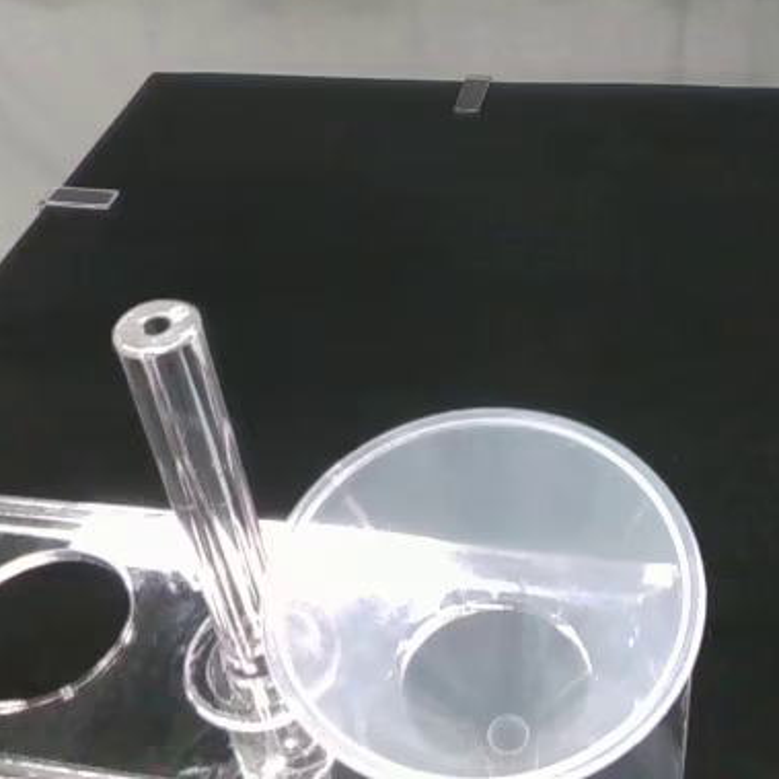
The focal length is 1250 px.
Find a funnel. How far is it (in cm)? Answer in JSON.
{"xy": [486, 599], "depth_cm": 30.1}
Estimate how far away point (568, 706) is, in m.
0.28
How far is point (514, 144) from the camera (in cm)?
79.9
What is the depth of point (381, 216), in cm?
74.9
